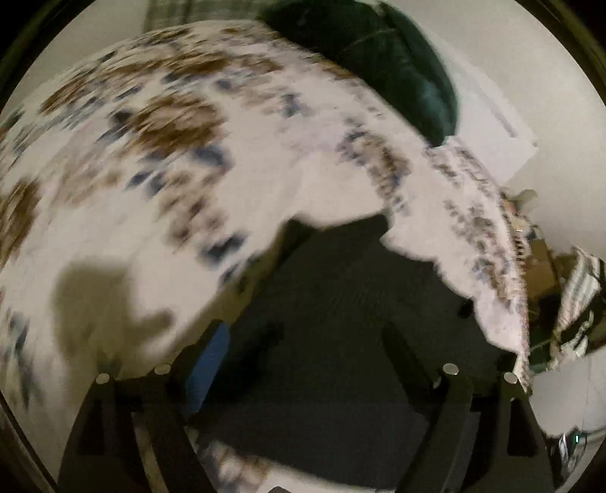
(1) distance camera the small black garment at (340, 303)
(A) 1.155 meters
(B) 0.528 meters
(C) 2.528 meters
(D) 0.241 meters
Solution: D
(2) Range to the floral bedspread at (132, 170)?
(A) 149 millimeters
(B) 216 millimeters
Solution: B
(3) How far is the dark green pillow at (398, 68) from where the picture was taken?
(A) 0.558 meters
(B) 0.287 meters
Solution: A
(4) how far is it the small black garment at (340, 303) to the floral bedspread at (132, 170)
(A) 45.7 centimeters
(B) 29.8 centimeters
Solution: B
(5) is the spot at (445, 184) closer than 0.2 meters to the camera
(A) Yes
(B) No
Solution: B
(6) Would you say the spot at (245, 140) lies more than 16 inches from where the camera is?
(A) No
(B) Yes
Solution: A
